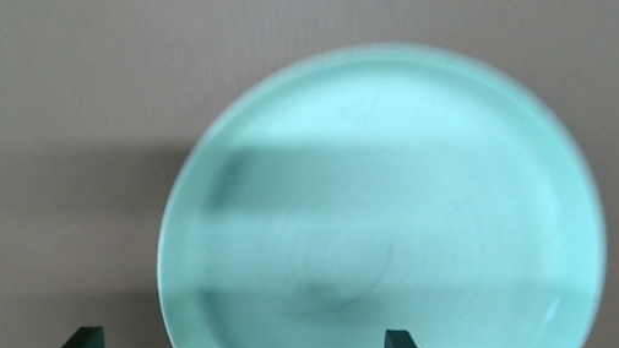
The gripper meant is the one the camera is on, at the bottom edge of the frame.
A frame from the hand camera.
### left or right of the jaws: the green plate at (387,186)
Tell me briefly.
Going by the photo, right.

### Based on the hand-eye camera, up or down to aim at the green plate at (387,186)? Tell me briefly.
Needs to go up.

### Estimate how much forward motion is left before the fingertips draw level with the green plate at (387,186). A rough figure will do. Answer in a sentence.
I'd say 47 mm.

